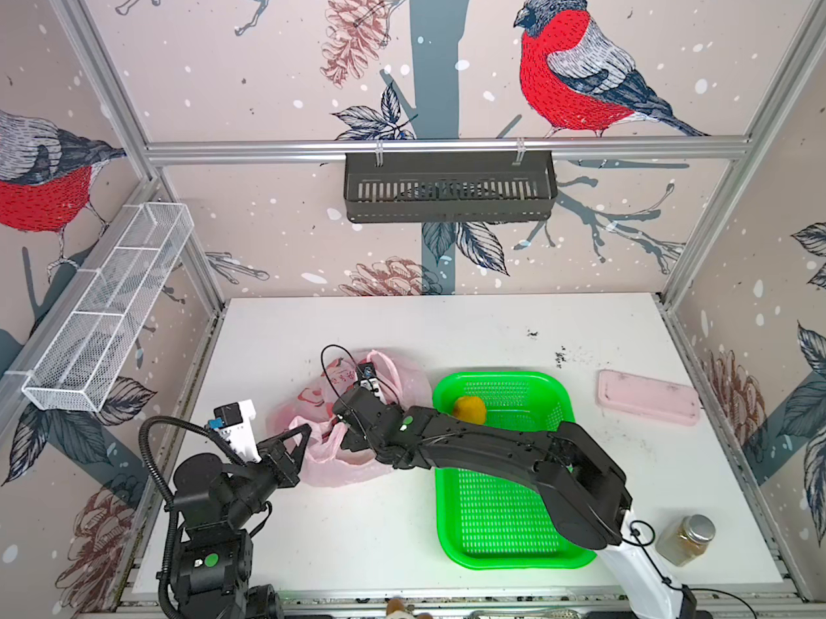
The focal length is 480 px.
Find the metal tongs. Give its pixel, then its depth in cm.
(475, 617), 77.1 cm
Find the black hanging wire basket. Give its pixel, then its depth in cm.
(380, 187), 97.4 cm
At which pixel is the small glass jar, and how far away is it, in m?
(690, 540), 0.753 m
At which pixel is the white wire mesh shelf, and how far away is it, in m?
(85, 354), 0.734 m
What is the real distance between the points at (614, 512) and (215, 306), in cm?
109.5
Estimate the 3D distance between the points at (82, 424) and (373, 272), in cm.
70.6
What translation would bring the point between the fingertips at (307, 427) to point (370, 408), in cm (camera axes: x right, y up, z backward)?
10.6, 3.7, 5.6
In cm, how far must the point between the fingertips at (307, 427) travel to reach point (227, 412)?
13.6
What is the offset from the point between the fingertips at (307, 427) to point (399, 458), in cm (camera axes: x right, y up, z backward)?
15.0, -2.6, 9.8
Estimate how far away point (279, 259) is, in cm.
119.9
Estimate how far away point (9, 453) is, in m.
0.665
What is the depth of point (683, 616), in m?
0.634
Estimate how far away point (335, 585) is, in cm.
80.8
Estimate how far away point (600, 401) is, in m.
1.026
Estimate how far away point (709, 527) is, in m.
0.755
